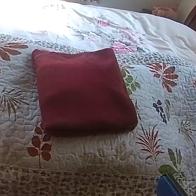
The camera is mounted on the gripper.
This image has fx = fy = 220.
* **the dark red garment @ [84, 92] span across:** 225 mm
